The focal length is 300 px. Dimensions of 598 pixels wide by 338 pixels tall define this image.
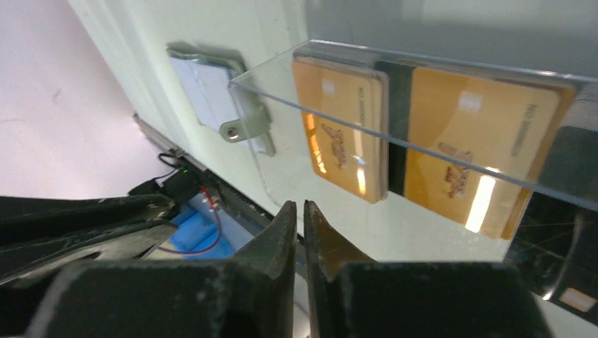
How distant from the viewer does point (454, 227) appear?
194mm

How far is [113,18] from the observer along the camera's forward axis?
1.464ft

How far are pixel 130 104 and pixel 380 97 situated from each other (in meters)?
0.81

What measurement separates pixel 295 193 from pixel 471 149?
8.89 inches

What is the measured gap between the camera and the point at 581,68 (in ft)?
0.34

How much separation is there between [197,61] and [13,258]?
231mm

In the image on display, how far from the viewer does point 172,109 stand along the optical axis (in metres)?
0.50

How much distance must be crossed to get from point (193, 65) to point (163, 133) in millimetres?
403

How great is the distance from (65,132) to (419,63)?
82.5cm

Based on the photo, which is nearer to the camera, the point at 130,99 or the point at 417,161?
the point at 417,161

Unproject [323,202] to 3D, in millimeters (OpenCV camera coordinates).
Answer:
(25, 34, 308)

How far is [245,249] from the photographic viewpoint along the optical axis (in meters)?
0.09

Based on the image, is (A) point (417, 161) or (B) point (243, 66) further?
(B) point (243, 66)

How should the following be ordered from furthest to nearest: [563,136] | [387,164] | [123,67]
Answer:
[123,67], [387,164], [563,136]

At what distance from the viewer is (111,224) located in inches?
6.17

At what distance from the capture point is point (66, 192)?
76.0 centimetres

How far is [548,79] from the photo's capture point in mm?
111

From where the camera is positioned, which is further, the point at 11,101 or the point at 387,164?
the point at 11,101

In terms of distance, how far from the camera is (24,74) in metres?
0.61

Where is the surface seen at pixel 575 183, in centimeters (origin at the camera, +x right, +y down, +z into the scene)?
(8.8, 0.5, 9.5)

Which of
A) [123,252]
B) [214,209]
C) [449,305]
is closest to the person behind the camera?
[449,305]

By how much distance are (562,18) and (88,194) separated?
3.148 feet

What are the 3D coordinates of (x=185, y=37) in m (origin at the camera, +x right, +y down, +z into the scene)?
(-0.116, -0.135, 0.310)
